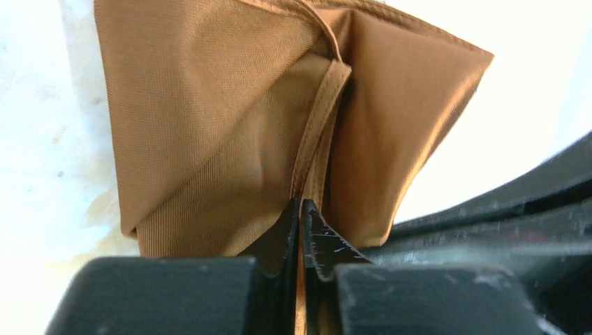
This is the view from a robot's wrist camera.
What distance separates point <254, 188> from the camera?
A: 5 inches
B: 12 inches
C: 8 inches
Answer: A
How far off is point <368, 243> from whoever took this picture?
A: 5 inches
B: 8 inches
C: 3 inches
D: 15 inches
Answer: A
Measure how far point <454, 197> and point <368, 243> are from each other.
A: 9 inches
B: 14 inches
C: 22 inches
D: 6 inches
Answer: A
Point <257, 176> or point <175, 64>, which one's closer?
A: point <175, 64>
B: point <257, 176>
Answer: A
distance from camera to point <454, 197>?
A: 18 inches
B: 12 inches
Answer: B
